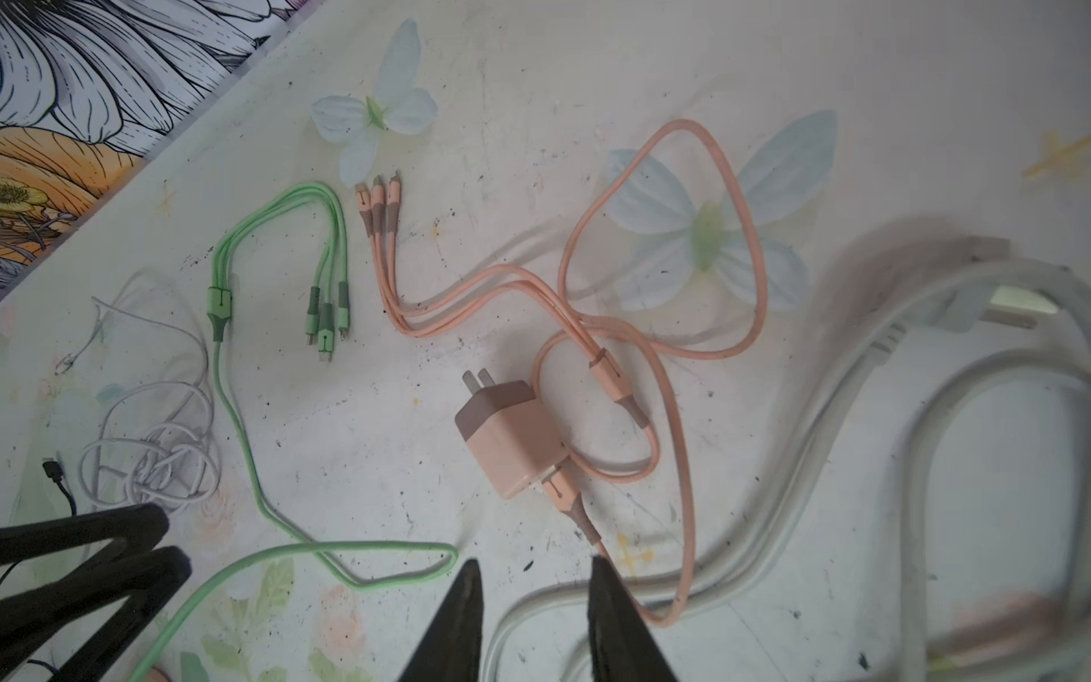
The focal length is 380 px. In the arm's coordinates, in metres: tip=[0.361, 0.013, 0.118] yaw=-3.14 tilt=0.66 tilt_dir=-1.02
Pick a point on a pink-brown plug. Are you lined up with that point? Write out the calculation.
Pink-brown plug: at (512, 441)
Where the gripper would land, going straight down: (615, 483)
Error right in the picture ~ -0.039 m
Error up in the picture ~ 0.021 m
Picture right, in the arm's axes = (cos(yaw), sin(yaw)) = (cos(-3.14), sin(-3.14)) = (-1.000, -0.002)
Picture up, in the arm's axes = (-sin(yaw), cos(yaw)) = (0.002, -1.000)
Move = error right * picture right + error up * picture up = -0.039 * (-1.000, -0.002) + 0.021 * (0.002, -1.000) = (0.039, -0.021) m
New position = tip + move = (0.361, 0.013) + (0.039, -0.021) = (0.400, -0.008) m
Length of the move = sqrt(0.039**2 + (-0.021)**2) = 0.044 m
Lined up (within 0.02 m)? 0.044 >= 0.02, so no
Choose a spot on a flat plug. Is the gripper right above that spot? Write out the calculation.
Flat plug: at (973, 302)
Where the gripper would land, going straight down: (615, 483)
Error right in the picture ~ 0.127 m
Error up in the picture ~ 0.072 m
Picture right, in the arm's axes = (cos(yaw), sin(yaw)) = (cos(-3.14), sin(-3.14)) = (-1.000, -0.002)
Picture up, in the arm's axes = (-sin(yaw), cos(yaw)) = (0.002, -1.000)
Move = error right * picture right + error up * picture up = 0.127 * (-1.000, -0.002) + 0.072 * (0.002, -1.000) = (-0.127, -0.072) m
New position = tip + move = (0.361, 0.013) + (-0.127, -0.072) = (0.234, -0.059) m
Length of the move = sqrt((-0.127)**2 + (-0.072)**2) = 0.146 m
Lined up (within 0.02 m)? 0.146 >= 0.02, so no
